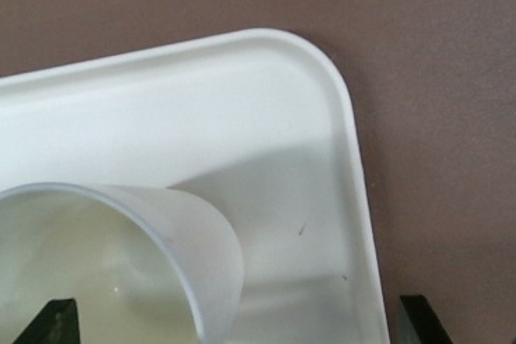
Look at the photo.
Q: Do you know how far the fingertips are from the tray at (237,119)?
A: 6.9 cm
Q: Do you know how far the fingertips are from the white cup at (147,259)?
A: 5.7 cm
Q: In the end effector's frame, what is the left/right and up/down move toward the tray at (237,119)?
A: left 0.2 cm, up 5.0 cm
